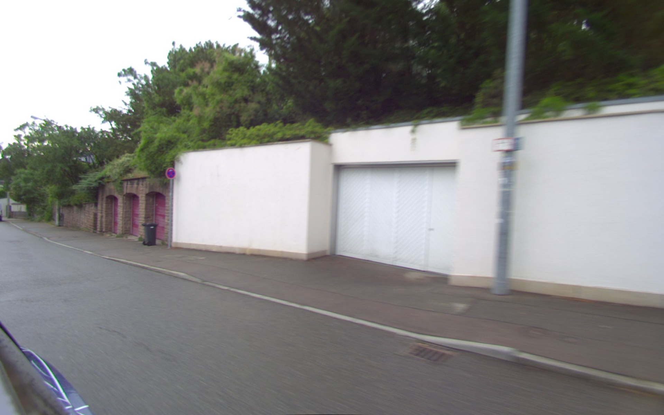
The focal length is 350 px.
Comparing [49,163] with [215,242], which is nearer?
[215,242]

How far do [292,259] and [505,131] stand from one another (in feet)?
19.0

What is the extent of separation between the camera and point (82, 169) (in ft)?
92.5

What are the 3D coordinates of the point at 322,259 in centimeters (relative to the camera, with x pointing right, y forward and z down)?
(-11, 936, 141)

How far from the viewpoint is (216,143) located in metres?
12.8

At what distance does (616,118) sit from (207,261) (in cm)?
954

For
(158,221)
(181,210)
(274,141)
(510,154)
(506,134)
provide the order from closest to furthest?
(510,154), (506,134), (274,141), (181,210), (158,221)

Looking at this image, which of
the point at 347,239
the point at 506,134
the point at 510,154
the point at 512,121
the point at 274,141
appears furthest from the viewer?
the point at 274,141

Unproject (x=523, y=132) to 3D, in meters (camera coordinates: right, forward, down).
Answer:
(3.20, 5.62, -1.17)

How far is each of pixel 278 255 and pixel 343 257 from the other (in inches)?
71.4

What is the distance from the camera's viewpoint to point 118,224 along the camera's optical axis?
61.0 ft

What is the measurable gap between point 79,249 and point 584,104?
17.6 metres

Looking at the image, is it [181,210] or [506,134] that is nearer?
[506,134]

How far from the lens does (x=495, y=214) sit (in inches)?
236

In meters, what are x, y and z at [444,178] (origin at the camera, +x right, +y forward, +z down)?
(2.62, 7.71, -0.60)

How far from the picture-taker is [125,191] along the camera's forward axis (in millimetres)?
17918

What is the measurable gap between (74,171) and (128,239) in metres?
13.6

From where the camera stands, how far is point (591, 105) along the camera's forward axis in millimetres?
5734

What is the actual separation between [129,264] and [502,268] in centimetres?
968

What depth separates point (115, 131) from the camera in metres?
27.0

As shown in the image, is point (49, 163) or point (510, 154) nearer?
point (510, 154)

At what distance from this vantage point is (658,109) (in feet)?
15.3

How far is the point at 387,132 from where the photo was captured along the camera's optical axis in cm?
831
